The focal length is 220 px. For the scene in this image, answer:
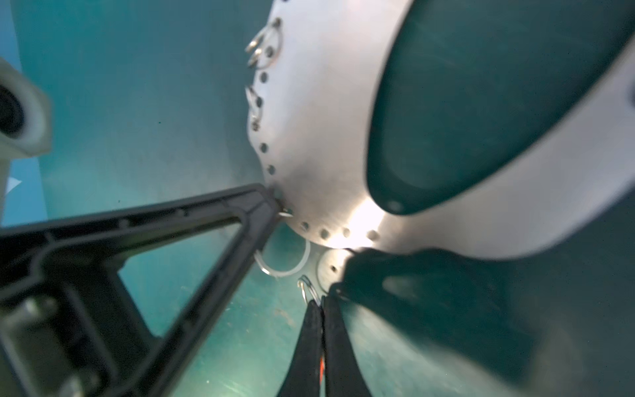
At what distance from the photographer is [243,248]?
7.8 cm

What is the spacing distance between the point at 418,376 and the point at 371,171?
83 millimetres

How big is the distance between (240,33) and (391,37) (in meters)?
0.079

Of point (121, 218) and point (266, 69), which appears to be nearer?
point (121, 218)

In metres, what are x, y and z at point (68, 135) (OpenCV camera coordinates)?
(-0.295, -0.049, 0.262)

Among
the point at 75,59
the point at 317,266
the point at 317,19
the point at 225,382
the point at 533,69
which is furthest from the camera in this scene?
the point at 75,59

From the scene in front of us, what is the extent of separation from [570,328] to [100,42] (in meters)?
0.331

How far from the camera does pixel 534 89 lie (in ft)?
0.212

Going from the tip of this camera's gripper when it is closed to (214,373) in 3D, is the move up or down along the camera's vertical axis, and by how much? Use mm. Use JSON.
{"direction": "down", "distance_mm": 90}

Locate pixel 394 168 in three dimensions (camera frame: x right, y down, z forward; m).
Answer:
(0.029, -0.005, 0.087)

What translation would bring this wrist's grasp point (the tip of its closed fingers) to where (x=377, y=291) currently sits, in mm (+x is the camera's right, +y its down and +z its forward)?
(26, -5, 3)

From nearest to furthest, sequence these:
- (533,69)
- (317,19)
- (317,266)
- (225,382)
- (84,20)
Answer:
(533,69), (317,19), (317,266), (225,382), (84,20)

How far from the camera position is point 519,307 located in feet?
0.241

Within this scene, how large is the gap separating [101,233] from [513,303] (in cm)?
13.1

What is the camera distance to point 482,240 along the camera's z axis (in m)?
0.076

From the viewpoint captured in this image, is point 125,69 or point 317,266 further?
point 125,69

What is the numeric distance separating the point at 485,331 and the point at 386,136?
7.5 centimetres

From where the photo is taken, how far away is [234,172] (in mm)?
131

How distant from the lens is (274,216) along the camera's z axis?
3.47 inches

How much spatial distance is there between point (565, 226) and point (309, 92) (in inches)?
3.69

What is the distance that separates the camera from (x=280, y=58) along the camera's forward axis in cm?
9.8

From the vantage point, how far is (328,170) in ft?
0.316

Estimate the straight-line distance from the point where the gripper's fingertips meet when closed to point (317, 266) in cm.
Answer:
2.0

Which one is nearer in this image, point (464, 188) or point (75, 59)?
point (464, 188)

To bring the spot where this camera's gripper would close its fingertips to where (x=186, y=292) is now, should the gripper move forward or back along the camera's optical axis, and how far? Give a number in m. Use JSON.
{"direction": "forward", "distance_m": 0.083}

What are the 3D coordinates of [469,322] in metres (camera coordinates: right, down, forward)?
(0.055, 0.048, 0.081)

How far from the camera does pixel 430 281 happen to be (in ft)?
0.282
